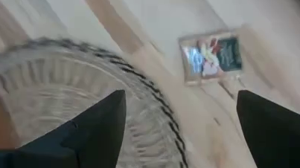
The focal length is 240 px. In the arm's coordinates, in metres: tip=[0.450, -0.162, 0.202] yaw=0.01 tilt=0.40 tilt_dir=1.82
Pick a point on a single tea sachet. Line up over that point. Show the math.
Single tea sachet: at (212, 55)
Going straight down, the gripper lands at: (182, 75)
Offset right in the picture ~ 0.038 m
Offset up in the picture ~ 0.027 m
Picture right, in the arm's axes = (cos(yaw), sin(yaw)) = (cos(0.01), sin(0.01)) = (1.000, 0.010)
Picture up, in the arm's axes = (-sin(yaw), cos(yaw)) = (-0.010, 1.000)
Move = offset right * picture right + offset up * picture up = 0.038 * (1.000, 0.010) + 0.027 * (-0.010, 1.000) = (0.038, 0.027) m
Goal = tip + move = (0.450, -0.162) + (0.038, 0.027) = (0.488, -0.135) m
Length of the move = sqrt(0.038**2 + 0.027**2) = 0.047 m
Already lined up (within 0.02 m)? 0.047 >= 0.02, so no
